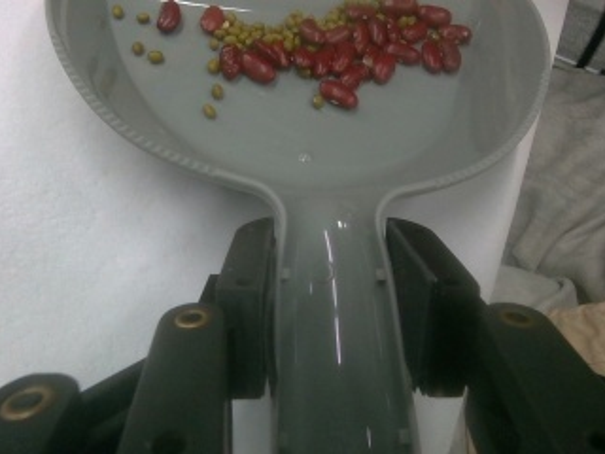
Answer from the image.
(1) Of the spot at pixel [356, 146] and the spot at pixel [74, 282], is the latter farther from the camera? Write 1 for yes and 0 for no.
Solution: 0
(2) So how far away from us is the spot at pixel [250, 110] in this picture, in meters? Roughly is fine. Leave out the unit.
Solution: 0.16
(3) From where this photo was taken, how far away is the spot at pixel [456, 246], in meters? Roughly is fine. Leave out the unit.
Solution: 0.14
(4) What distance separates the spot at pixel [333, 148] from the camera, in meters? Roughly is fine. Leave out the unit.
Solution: 0.15
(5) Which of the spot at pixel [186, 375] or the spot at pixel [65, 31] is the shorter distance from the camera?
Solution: spot at pixel [186, 375]
